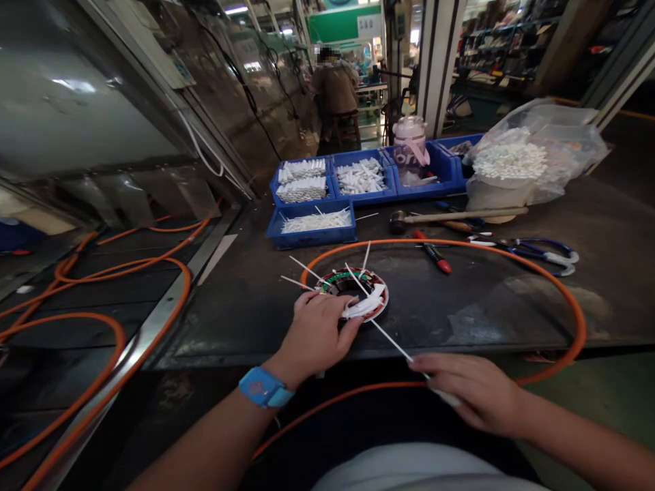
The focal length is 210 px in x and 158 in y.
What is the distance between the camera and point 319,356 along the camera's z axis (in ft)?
0.797

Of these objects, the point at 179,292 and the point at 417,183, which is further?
the point at 417,183

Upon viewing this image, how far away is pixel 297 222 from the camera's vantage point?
549 millimetres

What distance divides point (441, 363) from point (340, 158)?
693 mm

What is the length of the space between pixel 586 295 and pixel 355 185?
54.6 cm

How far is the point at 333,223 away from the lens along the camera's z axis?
0.514 meters

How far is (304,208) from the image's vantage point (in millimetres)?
567

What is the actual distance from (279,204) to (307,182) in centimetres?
10.5

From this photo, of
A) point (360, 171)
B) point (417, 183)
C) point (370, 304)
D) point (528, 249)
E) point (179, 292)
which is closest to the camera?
point (370, 304)

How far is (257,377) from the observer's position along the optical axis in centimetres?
23.6

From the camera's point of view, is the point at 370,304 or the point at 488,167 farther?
the point at 488,167

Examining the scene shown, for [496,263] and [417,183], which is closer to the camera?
[496,263]

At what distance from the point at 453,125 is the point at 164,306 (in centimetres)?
133.2

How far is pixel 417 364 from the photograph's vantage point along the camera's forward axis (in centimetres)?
21.5

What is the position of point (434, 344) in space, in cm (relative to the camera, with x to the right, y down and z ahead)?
(15.4, 18.9, 28.9)

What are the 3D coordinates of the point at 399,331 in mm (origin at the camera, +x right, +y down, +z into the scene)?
(110, 175, 317)

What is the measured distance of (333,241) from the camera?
487 millimetres

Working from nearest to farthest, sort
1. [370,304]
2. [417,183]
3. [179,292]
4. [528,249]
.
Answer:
1. [370,304]
2. [528,249]
3. [179,292]
4. [417,183]

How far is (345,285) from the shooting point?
0.387 m

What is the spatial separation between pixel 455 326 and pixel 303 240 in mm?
362

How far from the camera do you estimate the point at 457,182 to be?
1.606 ft

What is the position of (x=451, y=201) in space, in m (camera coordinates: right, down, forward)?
(0.353, -0.165, 0.561)

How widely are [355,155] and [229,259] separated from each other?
539mm
